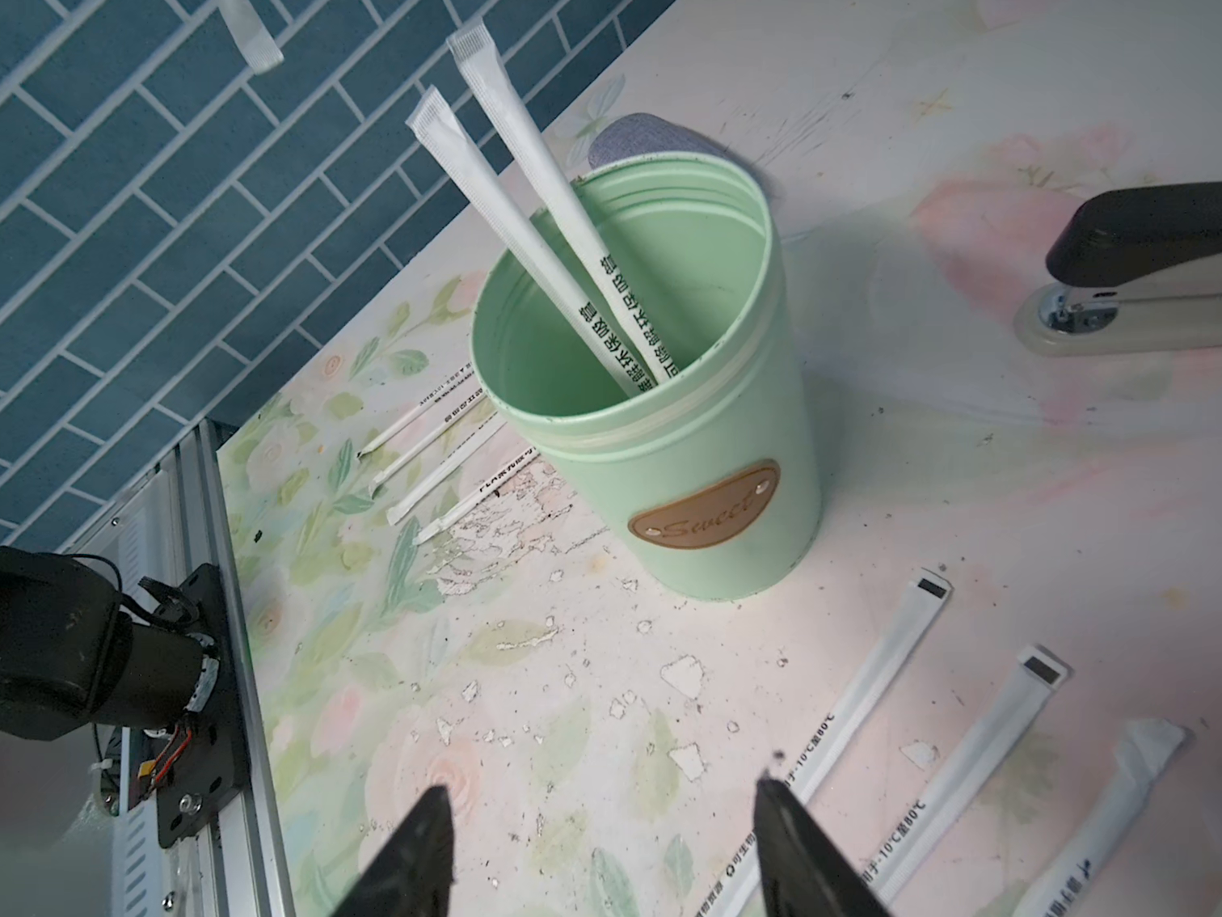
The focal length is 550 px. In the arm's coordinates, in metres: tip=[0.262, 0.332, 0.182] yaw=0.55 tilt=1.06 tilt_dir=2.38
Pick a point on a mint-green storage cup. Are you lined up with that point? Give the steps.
Mint-green storage cup: pixel (662, 459)
Where the gripper would land if it went straight down: (757, 831)
Offset right in the image: about 0.004 m
Offset up in the image: about 0.093 m
Image right, in the arm's axes = (cos(yaw), sin(yaw)) = (cos(0.55), sin(0.55)) = (0.853, 0.523)
Image up, in the arm's axes = (-sin(yaw), cos(yaw)) = (-0.523, 0.853)
Move = offset right * image right + offset up * image up = 0.004 * (0.853, 0.523) + 0.093 * (-0.523, 0.853) = (-0.045, 0.081) m
New position = tip + move = (0.262, 0.332) + (-0.045, 0.081) = (0.217, 0.413) m
Length of the move = sqrt((-0.045)^2 + 0.081^2) = 0.093 m
Lined up (within 0.02 m)? 0.093 >= 0.02, so no
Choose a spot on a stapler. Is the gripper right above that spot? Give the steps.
Stapler: pixel (1182, 268)
Where the gripper would land if it went straight down: (757, 831)
Offset right in the image: about 0.193 m
Offset up in the image: about 0.176 m
Image right, in the arm's axes = (cos(yaw), sin(yaw)) = (cos(0.55), sin(0.55)) = (0.853, 0.523)
Image up, in the arm's axes = (-sin(yaw), cos(yaw)) = (-0.523, 0.853)
Move = offset right * image right + offset up * image up = 0.193 * (0.853, 0.523) + 0.176 * (-0.523, 0.853) = (0.073, 0.251) m
New position = tip + move = (0.262, 0.332) + (0.073, 0.251) = (0.335, 0.583) m
Length of the move = sqrt(0.073^2 + 0.251^2) = 0.261 m
Lined up (within 0.02 m)? 0.261 >= 0.02, so no
